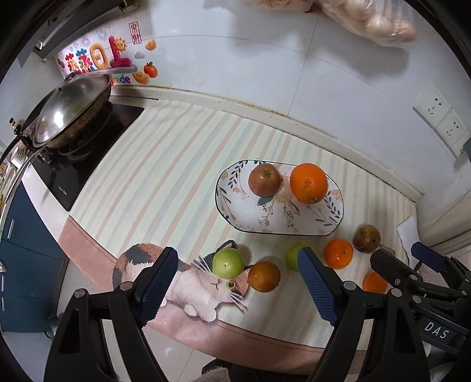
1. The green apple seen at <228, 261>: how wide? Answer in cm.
5.1
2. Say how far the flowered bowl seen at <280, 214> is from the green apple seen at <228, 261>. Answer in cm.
15.1
